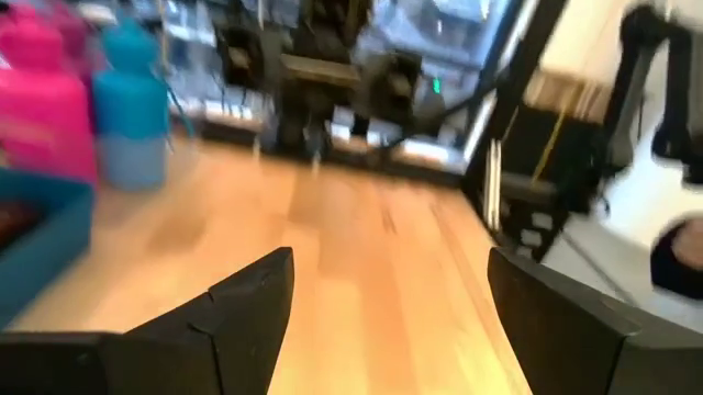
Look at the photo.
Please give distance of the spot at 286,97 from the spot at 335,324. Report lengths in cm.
23.1 cm.
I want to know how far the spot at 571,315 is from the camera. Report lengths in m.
0.070 m.
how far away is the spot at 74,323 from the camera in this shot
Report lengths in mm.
288 mm.
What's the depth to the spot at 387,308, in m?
0.395 m.
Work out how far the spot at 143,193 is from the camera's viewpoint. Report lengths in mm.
472 mm.
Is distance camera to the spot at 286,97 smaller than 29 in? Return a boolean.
True
